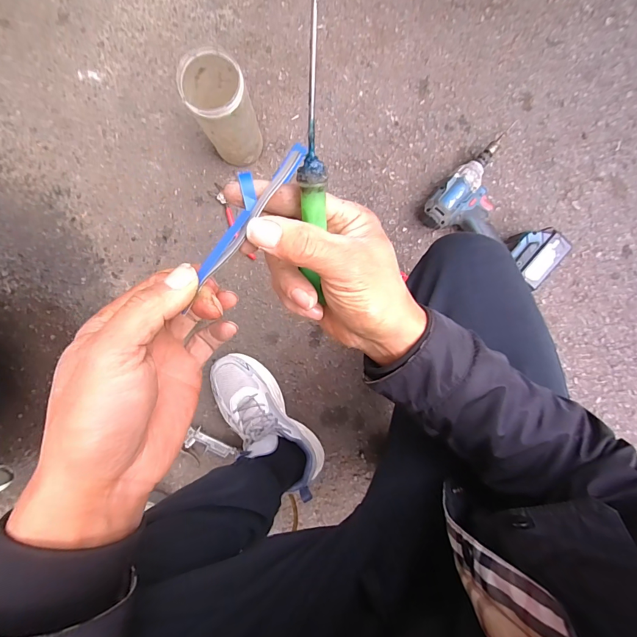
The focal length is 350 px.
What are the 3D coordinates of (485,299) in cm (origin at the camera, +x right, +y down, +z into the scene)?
(18.9, -2.2, 39.1)

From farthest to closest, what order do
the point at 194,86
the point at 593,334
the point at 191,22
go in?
1. the point at 593,334
2. the point at 191,22
3. the point at 194,86

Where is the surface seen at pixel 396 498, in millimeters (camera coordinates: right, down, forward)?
(80, 185, 355)

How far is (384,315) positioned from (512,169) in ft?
1.965

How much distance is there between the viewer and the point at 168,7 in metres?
0.607

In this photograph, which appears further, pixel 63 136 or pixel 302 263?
pixel 63 136

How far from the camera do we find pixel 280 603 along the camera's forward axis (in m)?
0.319

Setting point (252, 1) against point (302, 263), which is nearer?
point (302, 263)

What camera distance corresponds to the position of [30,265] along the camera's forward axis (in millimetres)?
647

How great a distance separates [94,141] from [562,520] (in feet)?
2.718

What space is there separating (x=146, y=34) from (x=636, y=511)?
2.938 ft

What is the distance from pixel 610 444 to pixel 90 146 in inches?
33.14

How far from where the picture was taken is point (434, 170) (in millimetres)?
650

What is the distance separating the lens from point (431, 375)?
0.828 ft

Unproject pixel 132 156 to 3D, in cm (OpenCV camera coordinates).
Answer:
(-33.9, -29.5, 63.2)

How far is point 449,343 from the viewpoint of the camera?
0.820ft

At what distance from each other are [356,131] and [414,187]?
0.149 meters

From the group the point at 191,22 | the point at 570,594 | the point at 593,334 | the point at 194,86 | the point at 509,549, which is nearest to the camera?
the point at 570,594

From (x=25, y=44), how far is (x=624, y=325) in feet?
4.058

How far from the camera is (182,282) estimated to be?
0.195 meters

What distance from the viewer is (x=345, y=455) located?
0.704 meters

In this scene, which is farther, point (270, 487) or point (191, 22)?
point (191, 22)

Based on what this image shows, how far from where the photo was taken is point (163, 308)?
18.5 centimetres
